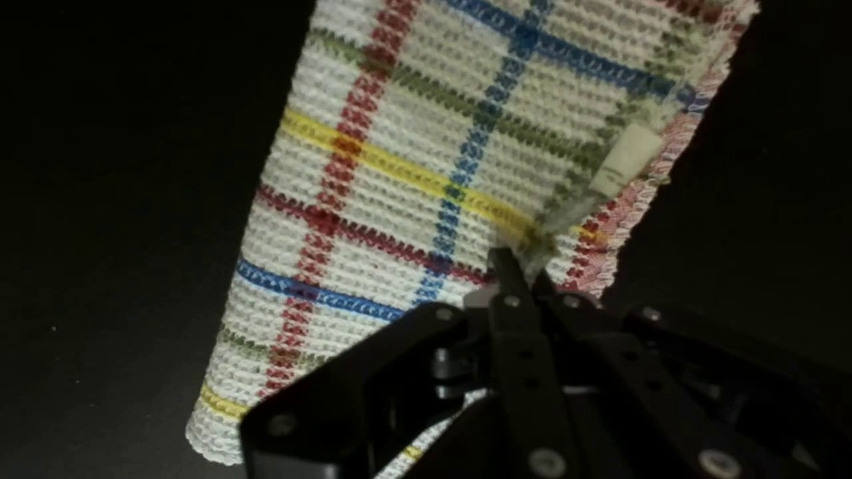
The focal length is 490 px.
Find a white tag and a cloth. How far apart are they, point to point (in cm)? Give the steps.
White tag: pixel (637, 147), depth ≈ 17.9 cm
Cloth: pixel (466, 100), depth ≈ 16.8 cm
Gap across the image ≈ 6.5 cm
Depth gap = 17.9 − 16.8 = 1.1 cm
Straight-line distance = √(gap across the image² + depth gap²) = √(6.5² + 1.1²) = 6.6 cm
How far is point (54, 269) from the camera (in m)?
0.211
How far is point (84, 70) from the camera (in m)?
0.193
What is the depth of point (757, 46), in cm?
17.1
